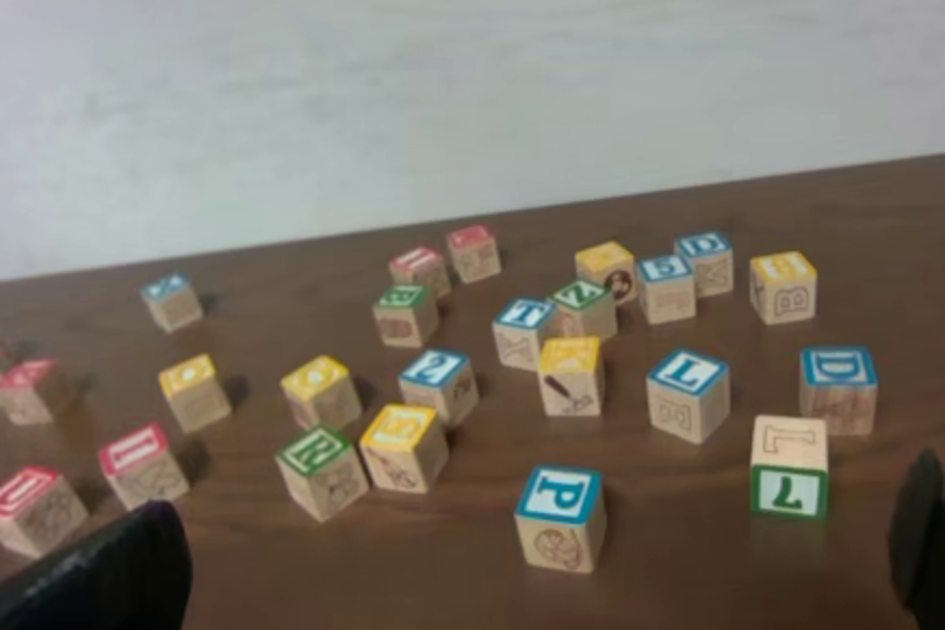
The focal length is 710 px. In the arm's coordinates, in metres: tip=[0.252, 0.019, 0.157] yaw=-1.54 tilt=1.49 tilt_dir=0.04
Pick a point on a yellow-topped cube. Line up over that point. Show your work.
Yellow-topped cube: pixel (404, 449)
Going straight down, the gripper lands: below the image
Error right in the image: about -0.086 m
Error up in the image: about 0.191 m
Image right, in the arm's axes = (cos(yaw), sin(yaw)) = (cos(-1.54), sin(-1.54)) = (0.031, -1.000)
Image up, in the arm's axes = (-sin(yaw), cos(yaw)) = (1.000, 0.031)
Move = error right * image right + error up * image up = -0.086 * (0.031, -1.000) + 0.191 * (1.000, 0.031) = (0.188, 0.092) m
New position = tip + move = (0.252, 0.019) + (0.188, 0.092) = (0.440, 0.111) m
Distance to move = sqrt(0.188^2 + 0.092^2) = 0.209 m
Lined up already (within 0.02 m)? 0.209 >= 0.02, so no
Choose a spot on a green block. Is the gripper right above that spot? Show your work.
Green block: pixel (790, 492)
Going straight down, the gripper lands: below the image
Error right in the image: about 0.080 m
Error up in the image: about 0.152 m
Image right, in the arm's axes = (cos(yaw), sin(yaw)) = (cos(-1.54), sin(-1.54)) = (0.031, -1.000)
Image up, in the arm's axes = (-sin(yaw), cos(yaw)) = (1.000, 0.031)
Move = error right * image right + error up * image up = 0.080 * (0.031, -1.000) + 0.152 * (1.000, 0.031) = (0.154, -0.075) m
New position = tip + move = (0.252, 0.019) + (0.154, -0.075) = (0.406, -0.056) m
Distance to move = sqrt(0.154^2 + (-0.075)^2) = 0.171 m
Lined up (within 0.02 m)? 0.171 >= 0.02, so no
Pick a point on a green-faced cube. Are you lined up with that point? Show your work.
Green-faced cube: pixel (317, 462)
Going straight down, the gripper lands: below the image
Error right in the image: about -0.127 m
Error up in the image: about 0.187 m
Image right, in the arm's axes = (cos(yaw), sin(yaw)) = (cos(-1.54), sin(-1.54)) = (0.031, -1.000)
Image up, in the arm's axes = (-sin(yaw), cos(yaw)) = (1.000, 0.031)
Move = error right * image right + error up * image up = -0.127 * (0.031, -1.000) + 0.187 * (1.000, 0.031) = (0.183, 0.133) m
New position = tip + move = (0.252, 0.019) + (0.183, 0.133) = (0.435, 0.152) m
Distance to move = sqrt(0.183^2 + 0.133^2) = 0.226 m
Lined up (within 0.02 m)? 0.226 >= 0.02, so no
